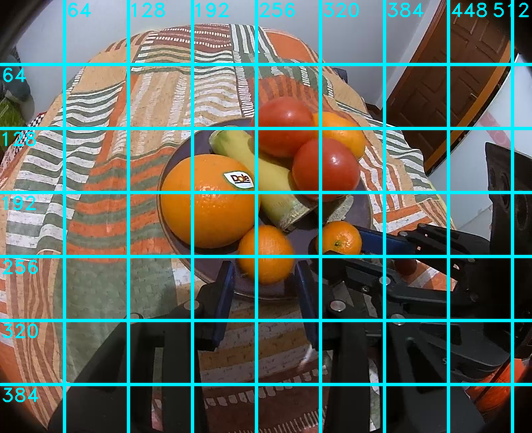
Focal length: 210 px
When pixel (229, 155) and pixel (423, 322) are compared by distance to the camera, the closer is pixel (423, 322).
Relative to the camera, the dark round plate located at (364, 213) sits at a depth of 0.178 metres.
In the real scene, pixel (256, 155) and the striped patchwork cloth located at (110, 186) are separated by 0.145 metres, point to point.
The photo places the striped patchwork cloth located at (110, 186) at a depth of 0.154 metres.
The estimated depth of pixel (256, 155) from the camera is 0.157 metres.
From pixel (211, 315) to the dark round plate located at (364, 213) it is 0.160 metres.
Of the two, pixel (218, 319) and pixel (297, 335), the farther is pixel (297, 335).
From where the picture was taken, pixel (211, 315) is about 0.073 metres away.
